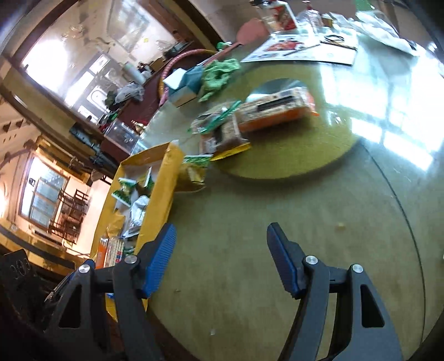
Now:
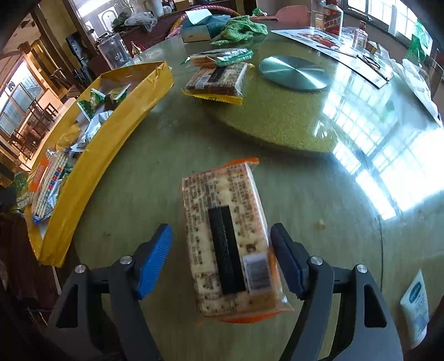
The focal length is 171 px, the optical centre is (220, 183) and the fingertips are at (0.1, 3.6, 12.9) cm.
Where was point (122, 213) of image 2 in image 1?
[186, 271]
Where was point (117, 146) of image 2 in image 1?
[163, 223]
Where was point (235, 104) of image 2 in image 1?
[245, 150]
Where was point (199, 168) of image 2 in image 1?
[234, 219]
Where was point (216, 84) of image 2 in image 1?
[223, 142]
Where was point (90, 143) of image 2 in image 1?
[141, 228]
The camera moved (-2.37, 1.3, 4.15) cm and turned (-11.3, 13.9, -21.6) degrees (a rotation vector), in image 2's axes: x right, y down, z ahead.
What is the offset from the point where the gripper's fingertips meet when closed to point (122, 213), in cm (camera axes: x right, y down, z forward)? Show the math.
Same point in image 1: (186, 271)
Lens distortion: too large to triangulate
Estimated depth ≈ 18.1 cm
Right of the camera ≈ -11.9 cm
Down from the camera ≈ 3.7 cm
From the fingertips = (right, down, depth) - fingertips = (-11.9, 3.7, 18.1) - (0.1, 3.6, 12.9) = (-12.0, 0.1, 5.2) cm
Would closing now pinch that exact spot? no
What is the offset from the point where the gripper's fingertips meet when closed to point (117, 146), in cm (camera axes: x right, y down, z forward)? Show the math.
Same point in image 1: (163, 223)
Lens distortion: too large to triangulate
Estimated depth ≈ 17.0 cm
Right of the camera ≈ -12.0 cm
Down from the camera ≈ -4.3 cm
From the fingertips = (right, down, depth) - fingertips = (-12.0, -4.3, 17.0) - (0.1, 3.6, 12.9) = (-12.1, -7.9, 4.1) cm
Would closing now pinch that exact spot? no
